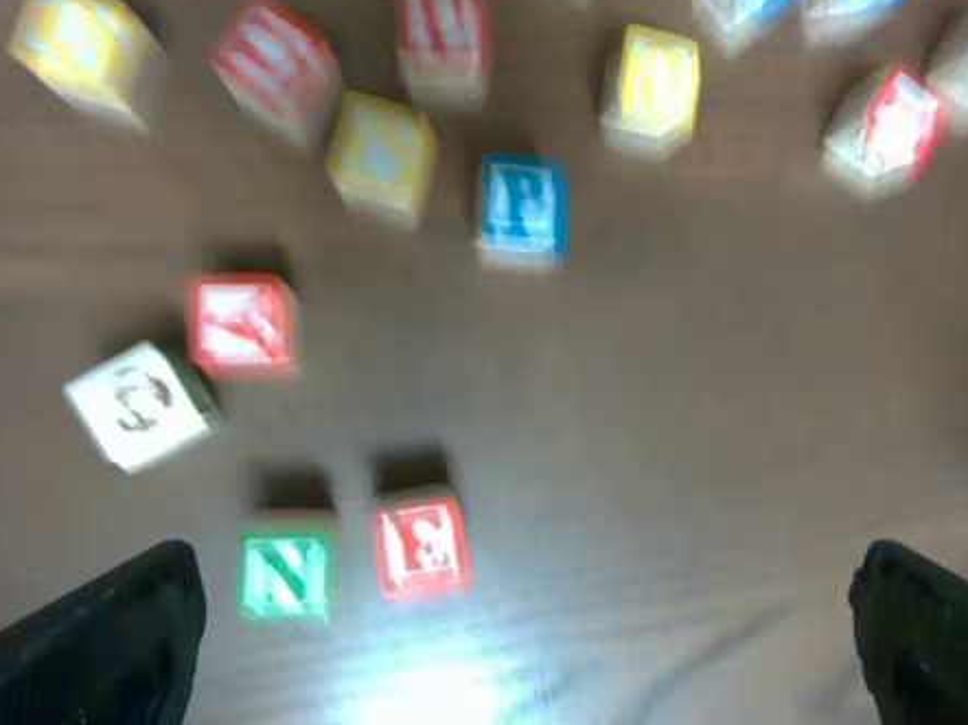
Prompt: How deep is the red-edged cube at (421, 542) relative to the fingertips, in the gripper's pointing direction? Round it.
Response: 5 in ahead.

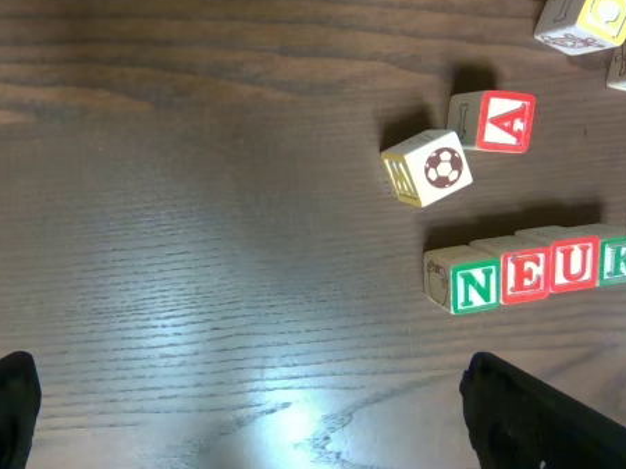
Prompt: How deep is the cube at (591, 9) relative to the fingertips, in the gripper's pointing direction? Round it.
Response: 7 in ahead.

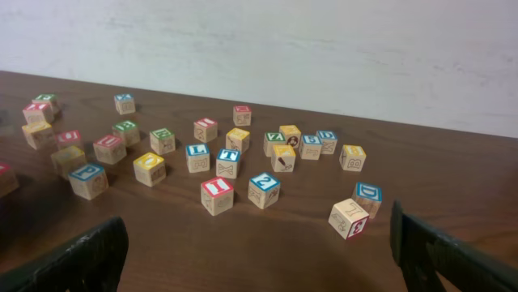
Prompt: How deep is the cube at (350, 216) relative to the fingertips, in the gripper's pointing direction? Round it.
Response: 7 in ahead.

